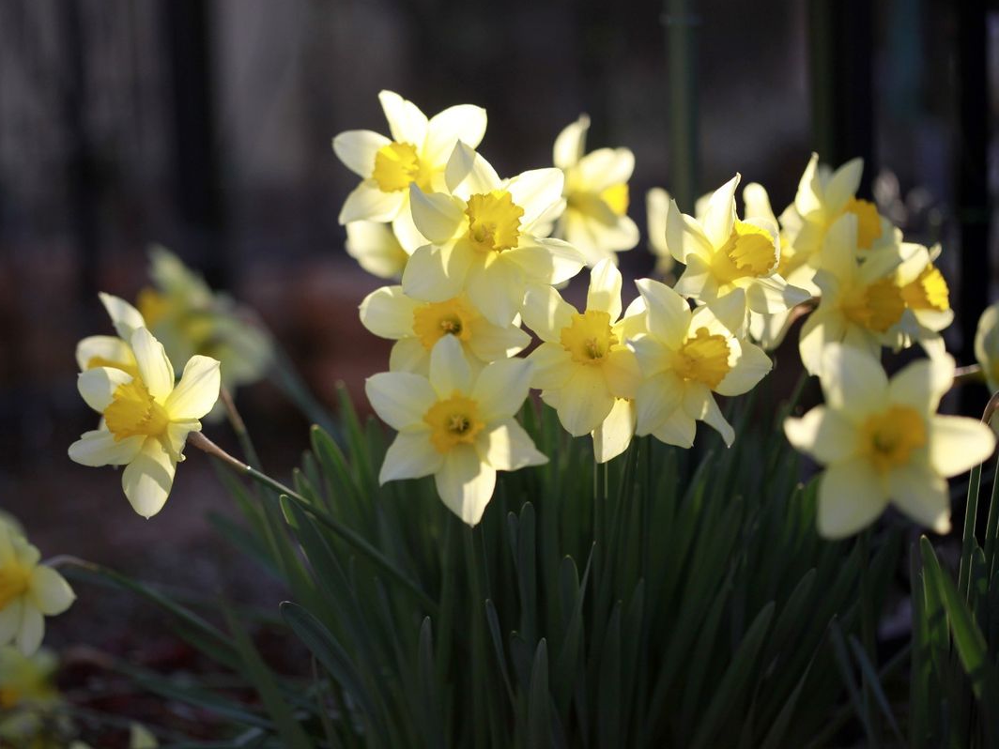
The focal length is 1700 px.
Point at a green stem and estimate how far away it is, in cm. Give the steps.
Location: (319, 517)
Edge pixels: (193, 432), (437, 605)
Apparent size = √((437 - 193)² + (605 - 432)²) = 299 px
Actual size ≈ 12.7 cm
Distance from the camera = focal length × actual size / apparent size = 1700 × 12.7 / 299 = 72.2 cm
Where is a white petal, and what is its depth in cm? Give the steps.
Location: (465, 483)
Edge pixels: (458, 446), (473, 525)
Apparent size = √((473 - 458)² + (525 - 446)²) = 80 px
Actual size ≈ 3.2 cm
Distance from the camera = focal length × actual size / apparent size = 1700 × 3.2 / 80 = 68.0 cm
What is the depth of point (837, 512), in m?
0.596
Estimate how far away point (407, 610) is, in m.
0.771
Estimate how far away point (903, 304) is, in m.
0.722
